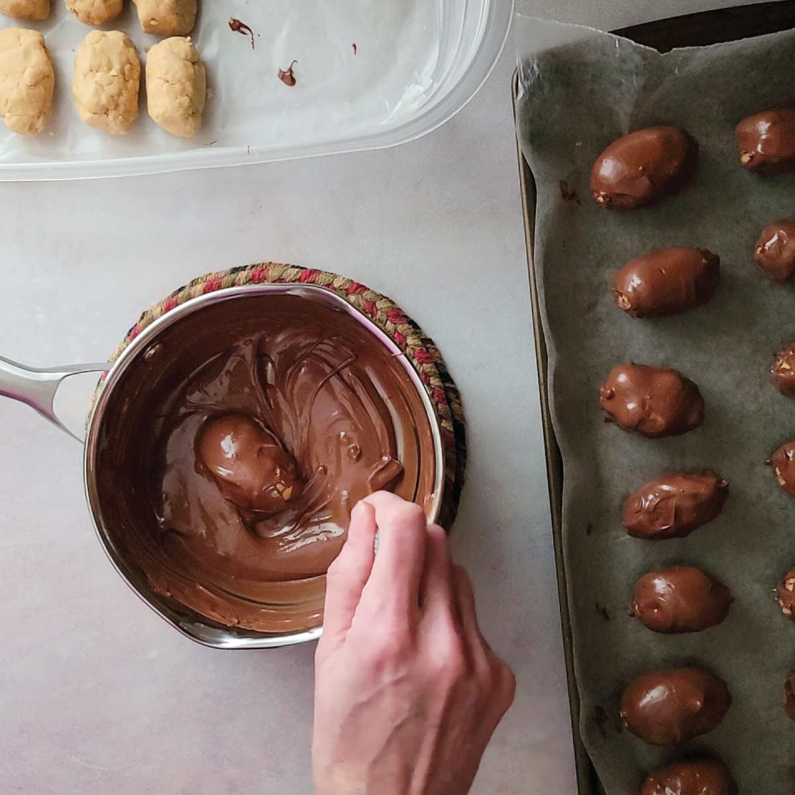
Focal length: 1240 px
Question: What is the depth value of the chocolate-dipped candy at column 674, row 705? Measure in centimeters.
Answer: Estimated at 56.6 centimeters.

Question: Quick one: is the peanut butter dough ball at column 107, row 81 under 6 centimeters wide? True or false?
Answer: True.

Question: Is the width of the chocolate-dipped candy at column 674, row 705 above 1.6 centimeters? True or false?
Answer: True.

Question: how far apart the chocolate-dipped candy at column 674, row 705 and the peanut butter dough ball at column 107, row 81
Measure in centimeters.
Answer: It comes to 39.8 centimeters.

